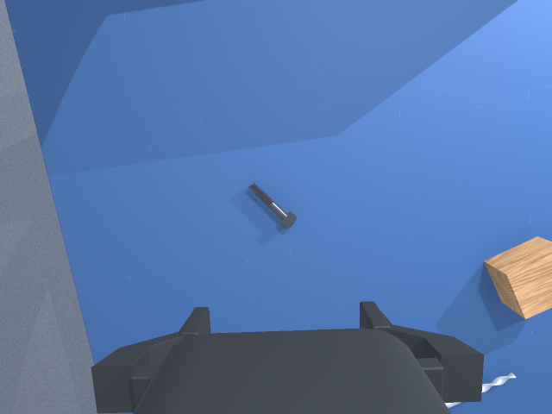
The camera's distance to the block seen at (524,277) comes out to 43.0 cm.
Measured point to point, the bolt seen at (274,207) and pixel (88,375) are 144.3 cm apart.
Along the camera's viewing axis, the bolt seen at (274,207) is 45.1 cm out.
